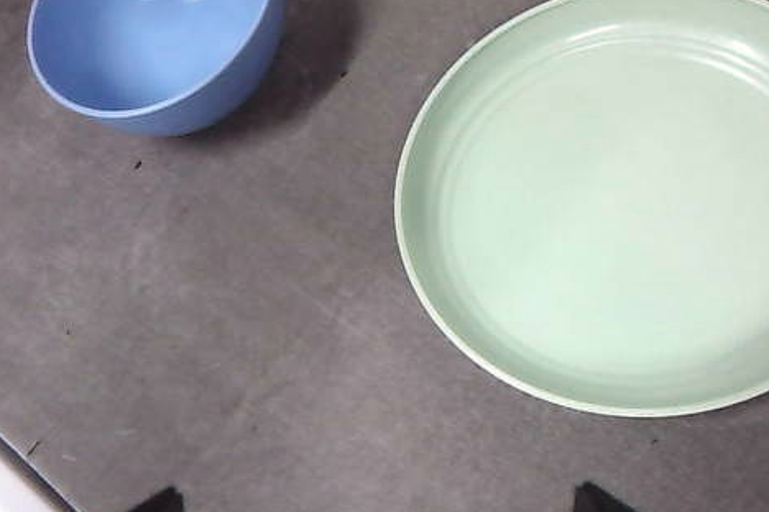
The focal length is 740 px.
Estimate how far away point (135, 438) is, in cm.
35.3
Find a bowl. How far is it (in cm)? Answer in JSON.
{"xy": [151, 33], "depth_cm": 42.3}
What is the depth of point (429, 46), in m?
0.384
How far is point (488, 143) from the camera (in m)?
0.352
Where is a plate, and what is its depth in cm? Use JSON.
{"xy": [644, 186], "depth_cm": 33.2}
